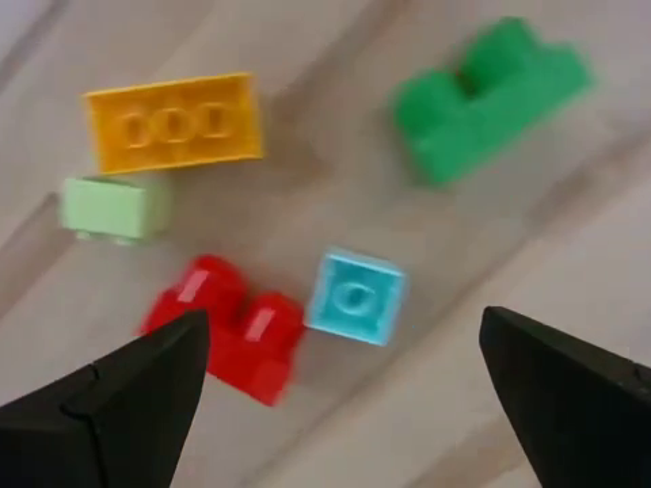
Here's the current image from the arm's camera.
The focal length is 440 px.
Prompt: Between the red block at [231, 338] and the cyan block at [360, 294], how far is it? Tell me briefly.
Response: Around 5.5 centimeters, point to point.

Prompt: Does the gap between the lens and the cyan block at [360, 294] exceed 10 centimeters?
Response: yep

Prompt: Where along the depth axis is the red block at [231, 338], counting from the camera? Tell me briefly.
Response: It's about 17.3 centimeters away.

Prompt: Of the point at [459, 126] and the point at [388, 109], which one is farther from the camera? Tell me briefly.
Response: Probably the point at [388, 109].

Prompt: How far away does the point at [33, 82] sit from the point where this was shot? Tell me briefly.
Response: The point at [33, 82] sits about 18.5 centimeters away.

